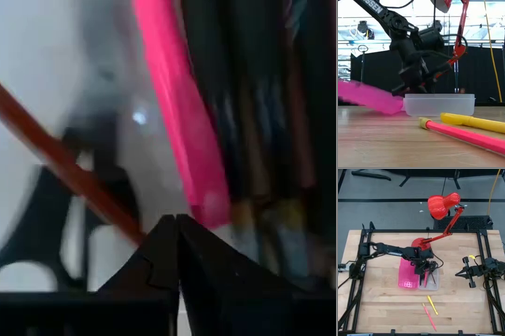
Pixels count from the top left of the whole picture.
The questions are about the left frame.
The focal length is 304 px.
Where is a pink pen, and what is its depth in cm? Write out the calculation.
Pixel: (181, 111)
Edges: (164, 117), (205, 105)
Size in the image = √((205 − 164)² + (117 − 105)²) = 43 px
Actual size ≈ 1.4 cm
Depth = focal length × actual size ÷ size in the image = 304 × 1.4 ÷ 43 = 9.9 cm
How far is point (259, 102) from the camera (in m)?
0.096
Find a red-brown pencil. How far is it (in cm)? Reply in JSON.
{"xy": [123, 216], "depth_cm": 13.0}
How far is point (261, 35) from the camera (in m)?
0.088
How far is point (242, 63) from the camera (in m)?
0.093
